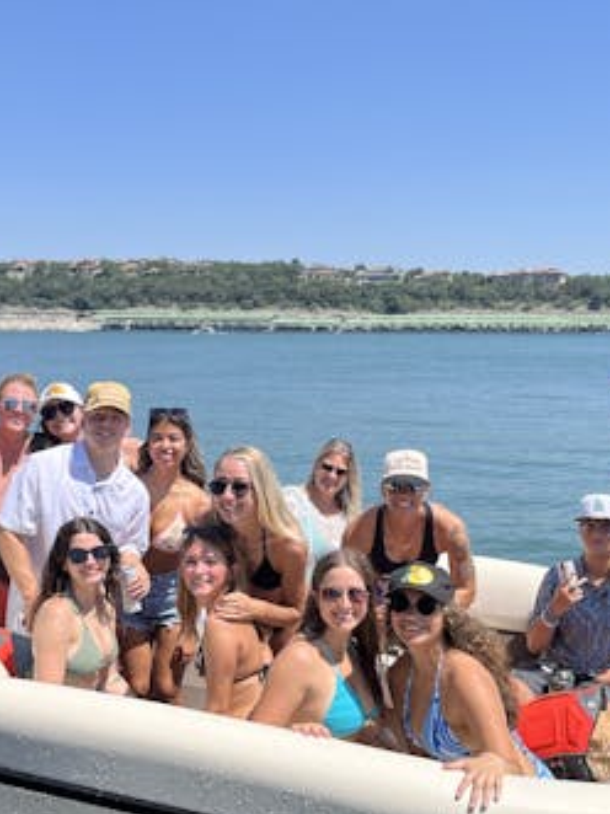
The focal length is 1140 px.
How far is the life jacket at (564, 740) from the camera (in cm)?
265.6
